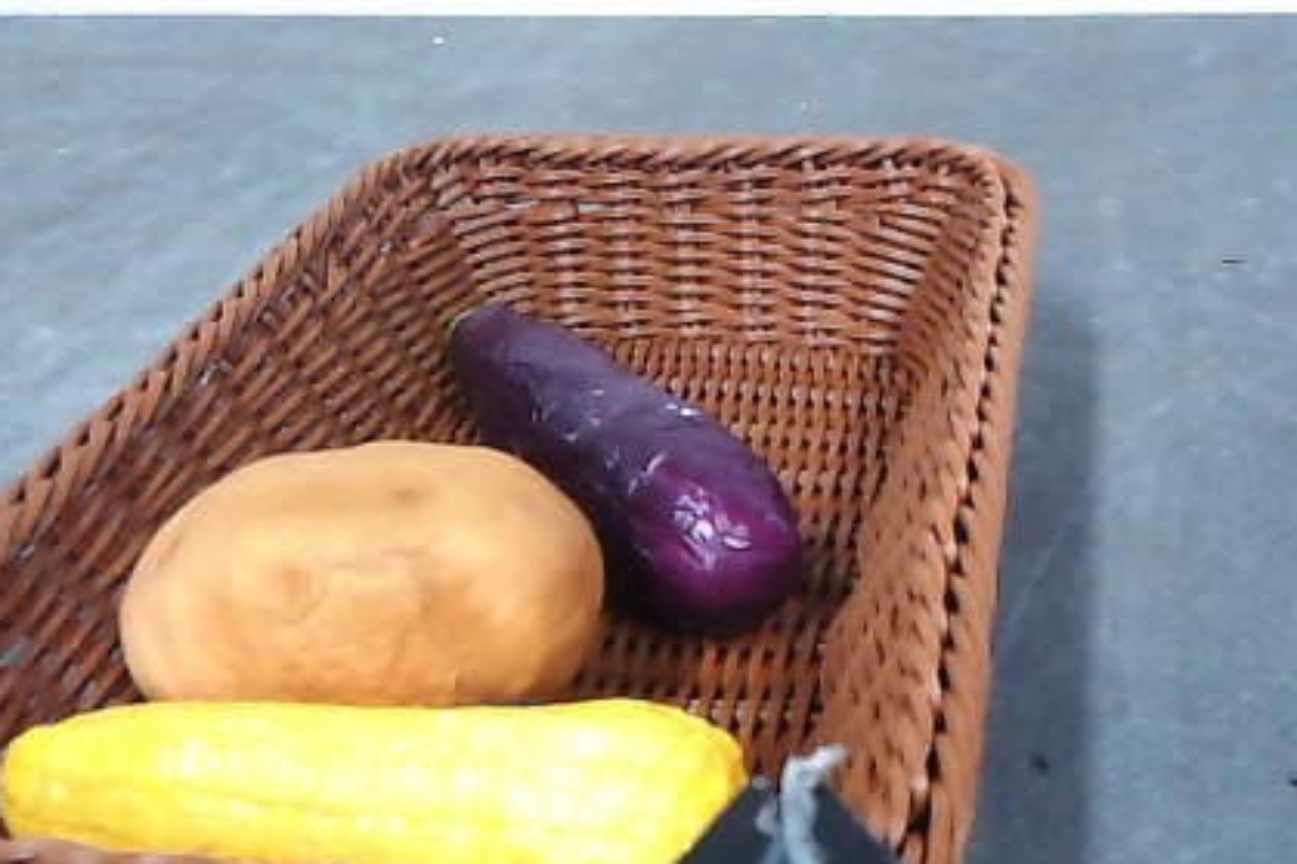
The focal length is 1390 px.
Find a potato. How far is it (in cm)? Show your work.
Pixel: (382, 574)
Endpoints: (138, 566), (602, 577)
Apparent size = √((602 - 138)² + (577 - 566)²) = 464 px
Real size ≈ 8.6 cm
Depth = focal length × real size / apparent size = 1390 × 8.6 / 464 = 25.8 cm
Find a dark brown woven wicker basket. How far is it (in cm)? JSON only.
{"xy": [821, 289], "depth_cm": 41.2}
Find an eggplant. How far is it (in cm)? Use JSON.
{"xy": [691, 515], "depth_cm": 28.7}
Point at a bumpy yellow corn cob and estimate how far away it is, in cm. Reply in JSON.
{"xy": [586, 794], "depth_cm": 21.7}
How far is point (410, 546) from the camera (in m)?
0.250
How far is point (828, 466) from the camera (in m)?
0.366
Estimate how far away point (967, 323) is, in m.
0.315
